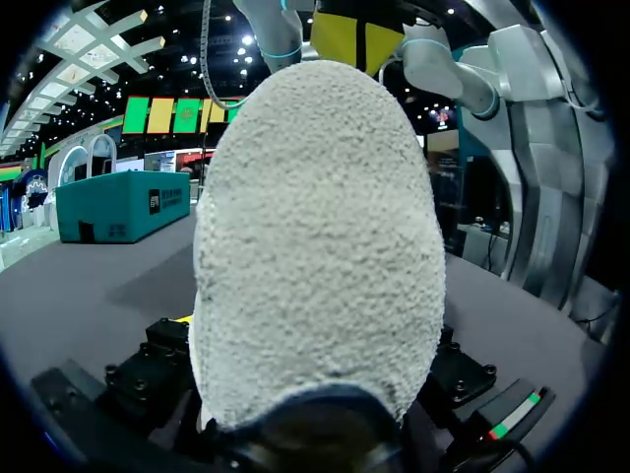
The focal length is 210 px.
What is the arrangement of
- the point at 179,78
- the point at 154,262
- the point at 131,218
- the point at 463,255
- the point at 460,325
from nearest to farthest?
1. the point at 460,325
2. the point at 154,262
3. the point at 131,218
4. the point at 463,255
5. the point at 179,78

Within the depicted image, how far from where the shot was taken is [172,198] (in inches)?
18.93

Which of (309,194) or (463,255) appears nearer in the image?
(309,194)

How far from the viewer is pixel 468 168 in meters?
0.986

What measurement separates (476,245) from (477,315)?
102.0 cm

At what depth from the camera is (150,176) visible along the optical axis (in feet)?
1.134

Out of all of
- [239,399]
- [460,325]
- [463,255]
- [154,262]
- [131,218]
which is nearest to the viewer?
[239,399]

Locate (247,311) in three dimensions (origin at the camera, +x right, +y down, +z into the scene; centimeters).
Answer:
(-1.3, 1.6, 4.1)

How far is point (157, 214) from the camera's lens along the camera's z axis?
394 millimetres

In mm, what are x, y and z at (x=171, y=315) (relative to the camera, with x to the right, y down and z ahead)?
(-115, 68, 139)

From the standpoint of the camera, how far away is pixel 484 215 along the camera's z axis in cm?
93.5

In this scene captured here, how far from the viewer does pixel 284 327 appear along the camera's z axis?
4.0 cm

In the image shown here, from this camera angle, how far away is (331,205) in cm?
4.5

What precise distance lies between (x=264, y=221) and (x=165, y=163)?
5.818 m

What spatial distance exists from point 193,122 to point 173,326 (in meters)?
5.701

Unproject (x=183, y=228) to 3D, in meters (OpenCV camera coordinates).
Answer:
(-0.303, -0.019, 0.442)

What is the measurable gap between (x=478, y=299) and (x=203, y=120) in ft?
18.730

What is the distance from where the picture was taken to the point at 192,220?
53.0cm

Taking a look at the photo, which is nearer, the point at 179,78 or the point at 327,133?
the point at 327,133

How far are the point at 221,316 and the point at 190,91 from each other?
6.065m

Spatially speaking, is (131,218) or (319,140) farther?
(131,218)

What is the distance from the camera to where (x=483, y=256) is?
799 mm

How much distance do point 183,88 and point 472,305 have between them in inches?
245.02
